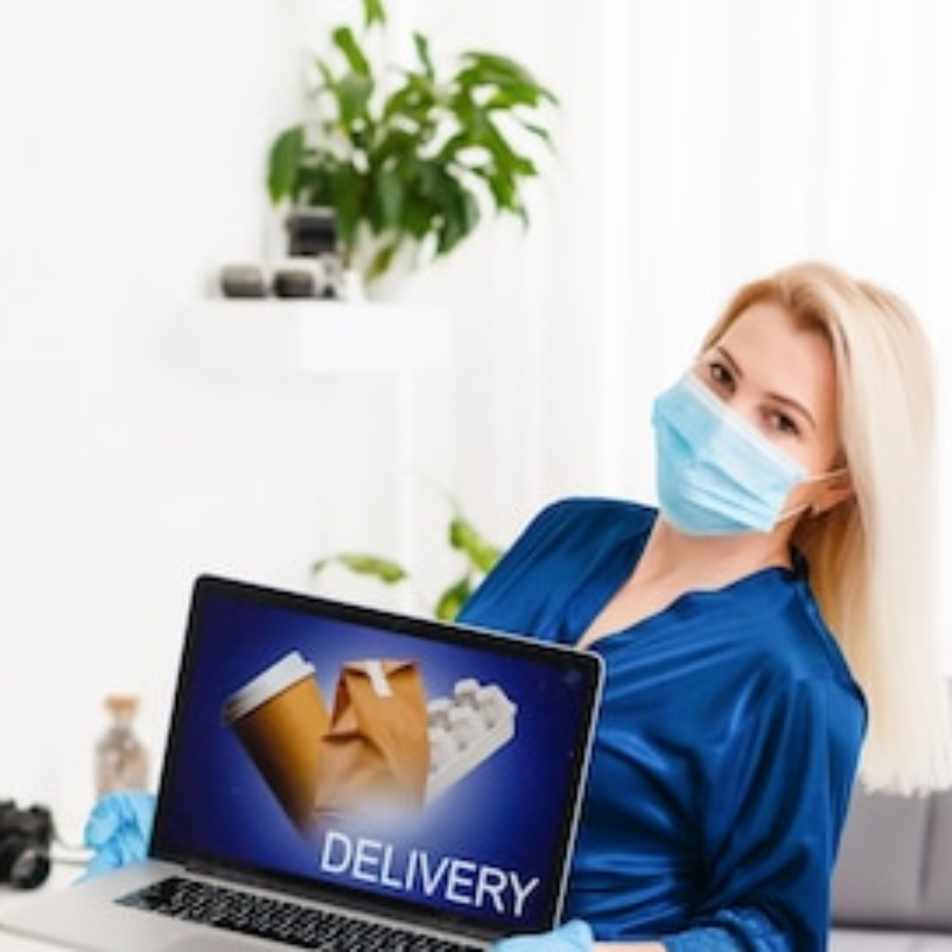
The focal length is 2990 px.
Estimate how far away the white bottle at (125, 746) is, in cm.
360.7
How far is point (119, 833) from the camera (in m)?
2.430
